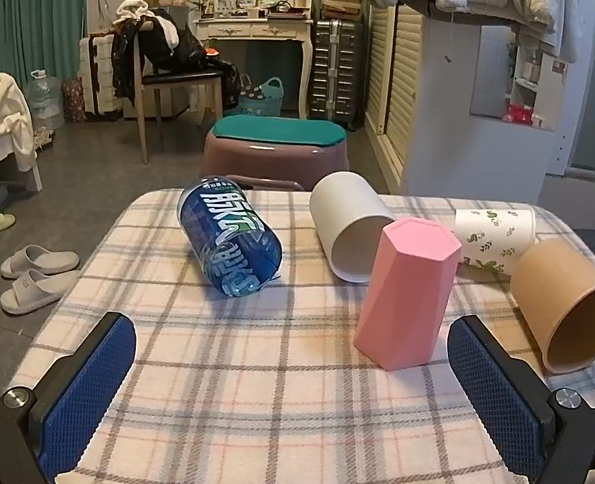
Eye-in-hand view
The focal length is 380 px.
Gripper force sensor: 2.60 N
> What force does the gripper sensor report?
2.60 N
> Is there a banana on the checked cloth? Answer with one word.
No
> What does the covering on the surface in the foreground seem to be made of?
Soft woven fabric
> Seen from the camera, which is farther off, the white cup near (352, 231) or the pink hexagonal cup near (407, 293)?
the white cup
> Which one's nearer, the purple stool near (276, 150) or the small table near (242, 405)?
the small table
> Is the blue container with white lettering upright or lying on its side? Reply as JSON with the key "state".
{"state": "lying on its side"}
